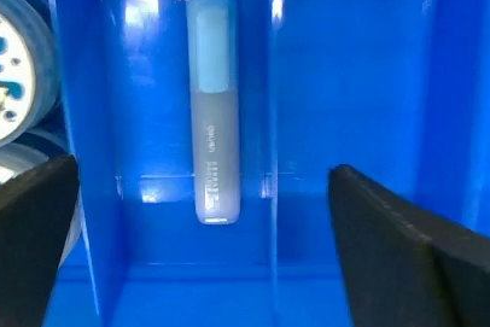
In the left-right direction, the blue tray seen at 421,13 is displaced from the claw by 10.3cm right.
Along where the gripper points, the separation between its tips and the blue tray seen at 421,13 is 10.4cm.
